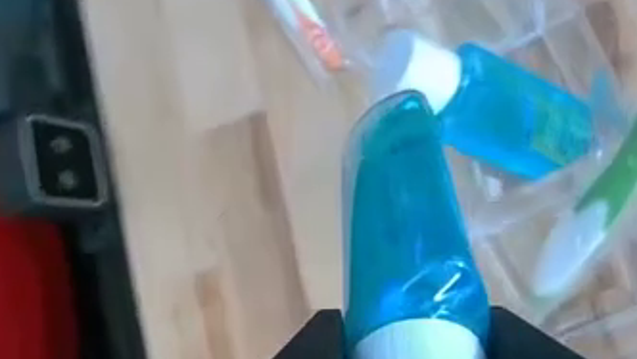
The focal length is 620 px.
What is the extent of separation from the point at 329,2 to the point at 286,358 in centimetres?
24.5

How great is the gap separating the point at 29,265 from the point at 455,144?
1.592 ft

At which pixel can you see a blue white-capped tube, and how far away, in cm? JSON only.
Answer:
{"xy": [503, 108], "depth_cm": 21.3}

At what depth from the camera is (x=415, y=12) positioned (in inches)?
11.22

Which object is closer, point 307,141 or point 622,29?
point 622,29

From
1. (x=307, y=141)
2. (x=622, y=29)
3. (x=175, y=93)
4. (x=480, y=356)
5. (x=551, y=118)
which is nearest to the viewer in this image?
(x=480, y=356)

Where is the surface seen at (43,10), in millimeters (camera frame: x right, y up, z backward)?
(-156, 95, -369)

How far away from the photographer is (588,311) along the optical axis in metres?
0.24

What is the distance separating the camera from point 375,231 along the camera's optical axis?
105mm

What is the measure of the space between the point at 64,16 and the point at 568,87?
27.5 centimetres

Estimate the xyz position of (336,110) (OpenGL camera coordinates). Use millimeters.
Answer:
(9, 32, -296)

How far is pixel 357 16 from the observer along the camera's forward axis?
29.6 cm

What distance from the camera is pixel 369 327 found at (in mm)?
88

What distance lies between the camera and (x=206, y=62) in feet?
1.07

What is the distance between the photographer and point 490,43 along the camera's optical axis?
0.888 ft

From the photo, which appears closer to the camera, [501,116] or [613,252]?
[501,116]

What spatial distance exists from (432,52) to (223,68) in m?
0.15

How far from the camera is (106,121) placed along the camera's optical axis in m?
0.35
